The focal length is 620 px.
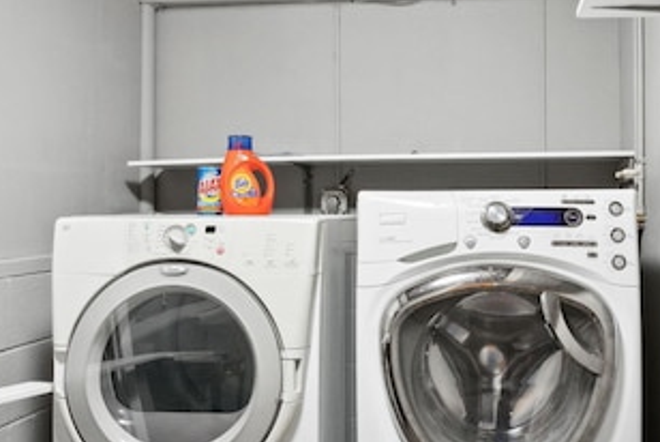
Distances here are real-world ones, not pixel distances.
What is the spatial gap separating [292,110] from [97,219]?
3.67 feet

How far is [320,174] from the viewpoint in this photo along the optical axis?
267 centimetres

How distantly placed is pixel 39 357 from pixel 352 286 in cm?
97

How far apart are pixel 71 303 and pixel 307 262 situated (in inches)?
24.9

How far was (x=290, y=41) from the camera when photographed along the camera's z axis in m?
2.72

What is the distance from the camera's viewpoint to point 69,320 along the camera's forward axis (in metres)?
1.80

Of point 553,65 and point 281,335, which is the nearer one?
point 281,335

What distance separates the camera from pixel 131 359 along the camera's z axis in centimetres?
183

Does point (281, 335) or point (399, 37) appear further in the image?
point (399, 37)

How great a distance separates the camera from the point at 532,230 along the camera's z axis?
1.48m

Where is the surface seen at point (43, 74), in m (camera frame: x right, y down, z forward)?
(-0.88, -0.47, 2.19)

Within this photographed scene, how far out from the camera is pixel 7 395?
164 cm

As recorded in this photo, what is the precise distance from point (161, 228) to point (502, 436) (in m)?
1.04

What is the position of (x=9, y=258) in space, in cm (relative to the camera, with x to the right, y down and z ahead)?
(-90, 11, 202)

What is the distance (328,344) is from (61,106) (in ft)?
4.11

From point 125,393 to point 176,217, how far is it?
50 cm

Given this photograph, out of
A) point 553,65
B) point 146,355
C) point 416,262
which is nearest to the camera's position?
point 416,262

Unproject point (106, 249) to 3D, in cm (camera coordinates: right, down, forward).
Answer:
(-56, 8, 178)

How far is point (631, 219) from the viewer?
1429 mm

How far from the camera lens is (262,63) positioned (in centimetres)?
275

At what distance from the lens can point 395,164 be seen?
102 inches

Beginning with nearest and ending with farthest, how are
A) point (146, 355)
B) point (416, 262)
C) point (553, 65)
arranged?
point (416, 262) → point (146, 355) → point (553, 65)

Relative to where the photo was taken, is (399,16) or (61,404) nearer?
(61,404)
